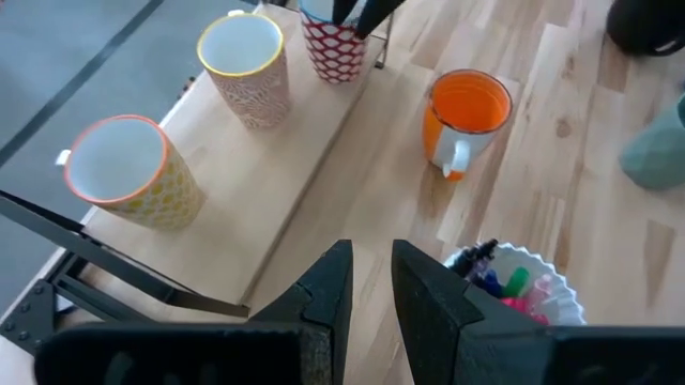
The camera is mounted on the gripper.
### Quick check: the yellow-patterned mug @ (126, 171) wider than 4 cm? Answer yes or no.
Yes

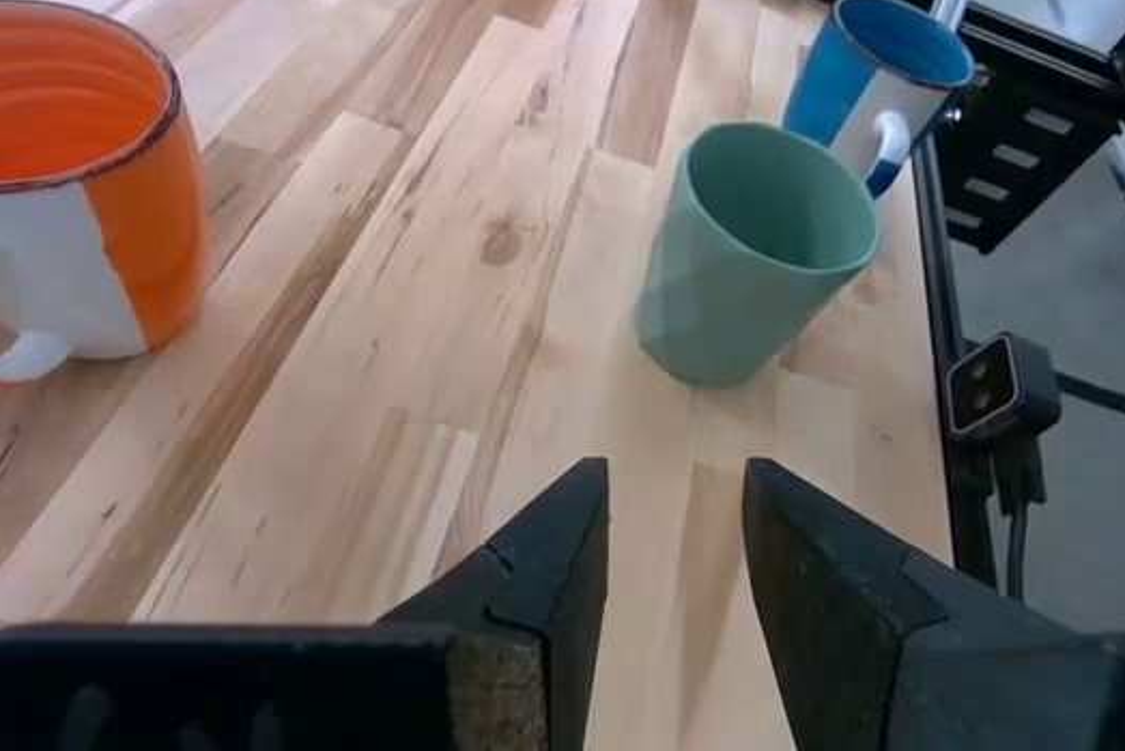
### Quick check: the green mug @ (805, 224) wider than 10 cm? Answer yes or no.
No

